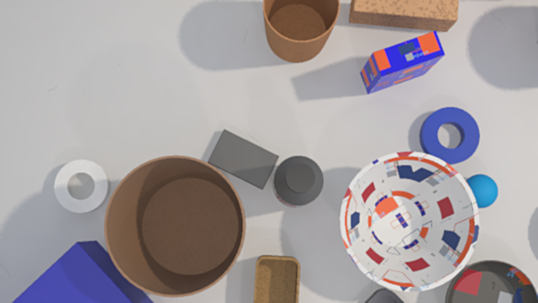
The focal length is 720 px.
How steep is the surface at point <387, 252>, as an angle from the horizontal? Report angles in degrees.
60°
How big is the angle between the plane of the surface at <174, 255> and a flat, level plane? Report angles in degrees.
0°
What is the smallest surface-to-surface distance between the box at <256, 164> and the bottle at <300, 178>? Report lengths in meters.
0.005 m
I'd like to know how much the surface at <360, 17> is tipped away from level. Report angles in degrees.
90°
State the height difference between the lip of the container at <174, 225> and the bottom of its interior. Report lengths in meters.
0.148 m
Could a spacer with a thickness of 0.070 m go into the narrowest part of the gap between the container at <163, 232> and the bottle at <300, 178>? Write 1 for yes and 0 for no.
0
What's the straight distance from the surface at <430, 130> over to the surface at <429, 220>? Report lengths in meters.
0.105 m
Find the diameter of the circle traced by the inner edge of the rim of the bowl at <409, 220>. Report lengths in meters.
0.140 m
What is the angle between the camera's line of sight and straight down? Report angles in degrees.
6°
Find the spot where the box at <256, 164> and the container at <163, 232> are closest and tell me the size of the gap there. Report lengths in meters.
0.015 m
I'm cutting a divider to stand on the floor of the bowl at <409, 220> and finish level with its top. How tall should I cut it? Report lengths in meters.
0.074 m
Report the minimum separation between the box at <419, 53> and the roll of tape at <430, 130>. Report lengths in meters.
0.046 m
